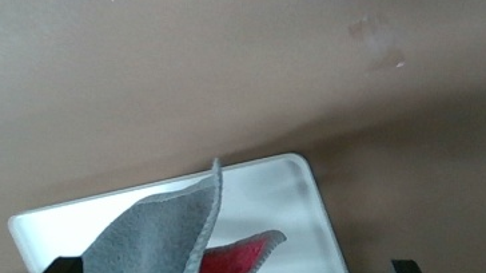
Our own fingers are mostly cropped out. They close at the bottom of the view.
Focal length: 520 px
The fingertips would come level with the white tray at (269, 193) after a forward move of 148 mm.
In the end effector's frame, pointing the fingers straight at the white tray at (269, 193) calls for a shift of 9 mm right and 24 mm down.
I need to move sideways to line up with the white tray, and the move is 9 mm right.
